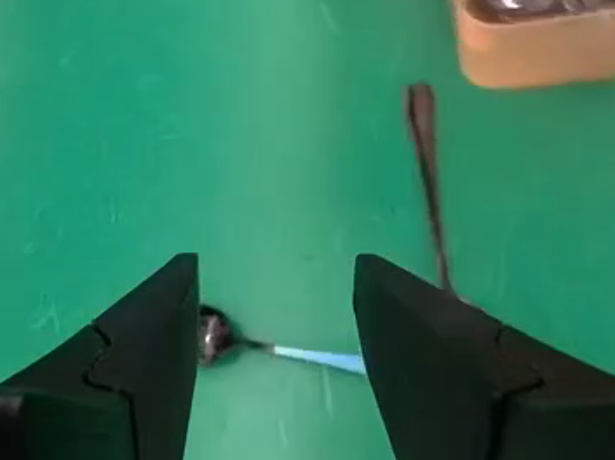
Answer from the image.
Is the strip of image to the left of the plain metal spoon at pixel <424, 185> wider than the strip to its right? Answer: Yes
Scanning the photo from the right edge inward, does the plain metal spoon at pixel <424, 185> show up earlier than the light-blue-handled spoon at pixel <272, 351>? Answer: Yes
If you stood behind the camera looking the way it points, which hand would be on the side of the yellow bin at pixel <568, 56>: right or left? Answer: Right
If the yellow bin at pixel <568, 56> must end up exactly halfway across the photo, which way does it travel, right or left? Answer: Left
